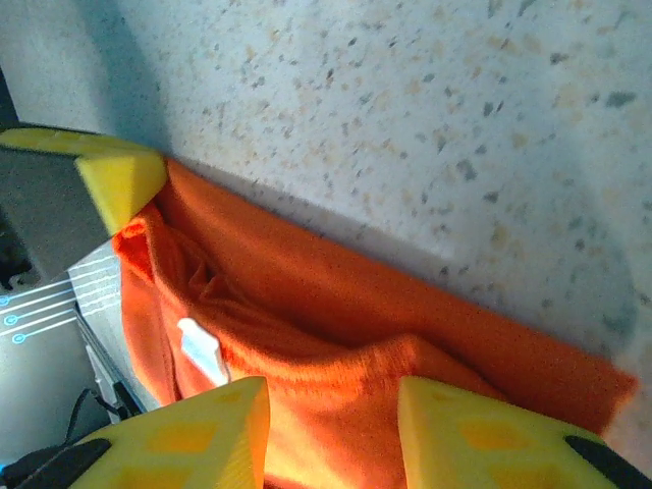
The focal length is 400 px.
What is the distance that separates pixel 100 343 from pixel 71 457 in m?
0.637

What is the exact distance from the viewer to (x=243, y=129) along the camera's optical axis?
13.9cm

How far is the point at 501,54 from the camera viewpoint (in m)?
0.072

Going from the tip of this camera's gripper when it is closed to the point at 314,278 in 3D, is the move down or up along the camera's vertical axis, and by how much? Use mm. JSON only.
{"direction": "up", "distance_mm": 26}

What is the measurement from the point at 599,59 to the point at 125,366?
54.0 cm

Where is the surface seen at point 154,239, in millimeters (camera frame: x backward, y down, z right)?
(-171, -4, -74)

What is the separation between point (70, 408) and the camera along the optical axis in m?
0.747

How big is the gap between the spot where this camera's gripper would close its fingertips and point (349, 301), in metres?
0.028

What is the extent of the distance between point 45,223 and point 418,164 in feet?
0.489

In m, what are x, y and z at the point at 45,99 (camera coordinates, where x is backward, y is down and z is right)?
(-0.359, -0.136, -0.257)

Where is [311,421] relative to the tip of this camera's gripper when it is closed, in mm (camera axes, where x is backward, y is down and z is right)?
(-28, 18, -6)

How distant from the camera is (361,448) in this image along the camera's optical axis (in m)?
0.113

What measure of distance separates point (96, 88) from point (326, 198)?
0.676 ft

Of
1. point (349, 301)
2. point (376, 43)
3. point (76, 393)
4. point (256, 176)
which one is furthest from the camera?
point (76, 393)

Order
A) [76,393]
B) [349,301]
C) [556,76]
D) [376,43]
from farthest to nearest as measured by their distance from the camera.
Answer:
[76,393]
[349,301]
[376,43]
[556,76]

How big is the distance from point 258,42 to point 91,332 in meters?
0.649

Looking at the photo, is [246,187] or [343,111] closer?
[343,111]

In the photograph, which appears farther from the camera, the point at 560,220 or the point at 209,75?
the point at 209,75

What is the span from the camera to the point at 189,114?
0.542 feet

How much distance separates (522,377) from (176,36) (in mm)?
164

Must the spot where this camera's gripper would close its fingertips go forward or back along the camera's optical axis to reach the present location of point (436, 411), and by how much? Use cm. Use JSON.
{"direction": "back", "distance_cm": 2.1}

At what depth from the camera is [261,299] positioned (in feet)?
0.471

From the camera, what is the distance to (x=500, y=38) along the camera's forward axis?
2.79 inches

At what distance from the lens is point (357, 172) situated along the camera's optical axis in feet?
0.350

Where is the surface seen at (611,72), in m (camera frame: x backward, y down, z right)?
(-0.061, -0.027, 0.044)

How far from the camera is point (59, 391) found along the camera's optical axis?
72.3 centimetres
